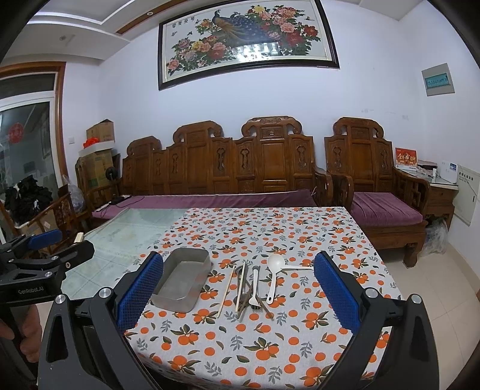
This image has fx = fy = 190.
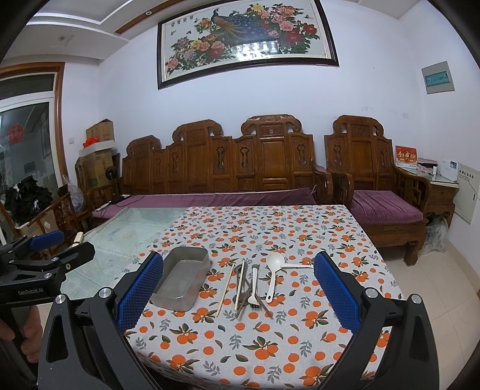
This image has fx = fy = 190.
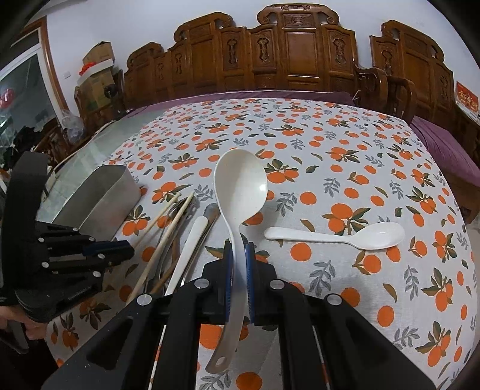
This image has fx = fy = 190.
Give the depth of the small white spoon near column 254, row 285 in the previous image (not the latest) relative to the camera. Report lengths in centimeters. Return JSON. {"value_cm": 43.0}
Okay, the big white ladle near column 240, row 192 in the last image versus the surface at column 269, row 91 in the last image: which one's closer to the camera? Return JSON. {"value": "big white ladle near column 240, row 192 in the last image"}
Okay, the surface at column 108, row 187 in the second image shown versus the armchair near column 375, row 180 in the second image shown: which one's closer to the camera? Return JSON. {"value": "armchair near column 375, row 180 in the second image shown"}
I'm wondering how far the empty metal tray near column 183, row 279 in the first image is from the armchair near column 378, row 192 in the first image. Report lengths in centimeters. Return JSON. {"value_cm": 163.9}
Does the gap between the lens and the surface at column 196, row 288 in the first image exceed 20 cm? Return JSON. {"value": true}
